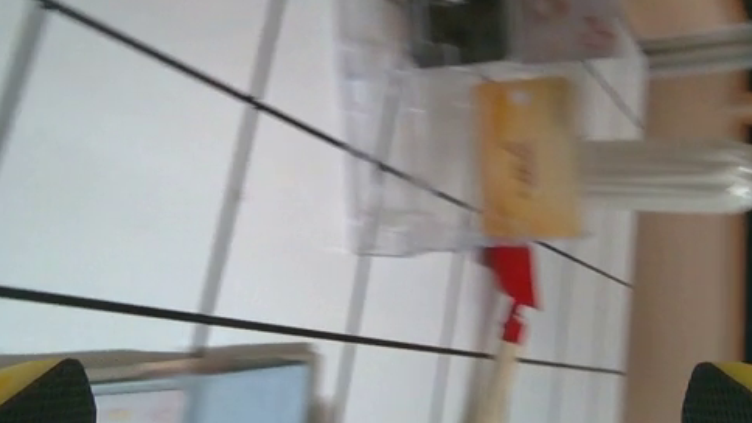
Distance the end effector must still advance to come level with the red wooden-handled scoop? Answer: 290 mm
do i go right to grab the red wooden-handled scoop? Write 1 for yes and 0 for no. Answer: 1
